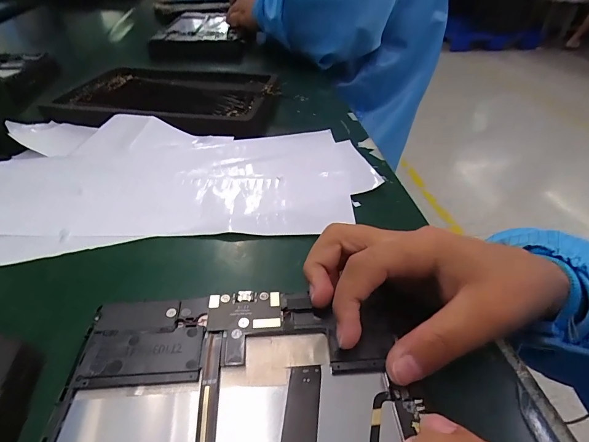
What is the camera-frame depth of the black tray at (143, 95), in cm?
41.4
